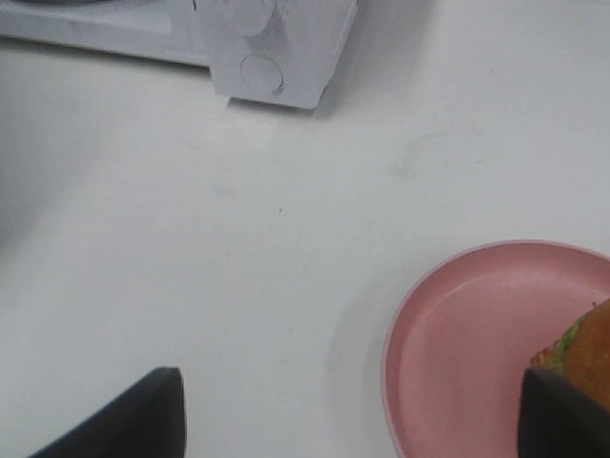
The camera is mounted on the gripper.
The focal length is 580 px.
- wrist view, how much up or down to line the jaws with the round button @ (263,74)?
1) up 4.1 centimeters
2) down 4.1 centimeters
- 1
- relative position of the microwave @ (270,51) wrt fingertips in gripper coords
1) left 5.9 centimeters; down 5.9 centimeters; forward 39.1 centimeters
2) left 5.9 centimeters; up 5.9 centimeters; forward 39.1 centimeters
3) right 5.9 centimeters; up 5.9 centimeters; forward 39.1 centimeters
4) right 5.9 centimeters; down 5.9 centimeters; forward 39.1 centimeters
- 2
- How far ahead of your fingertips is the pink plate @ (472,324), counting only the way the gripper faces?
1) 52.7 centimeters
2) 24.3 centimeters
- 2
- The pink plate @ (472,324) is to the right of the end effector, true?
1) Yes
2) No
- 1
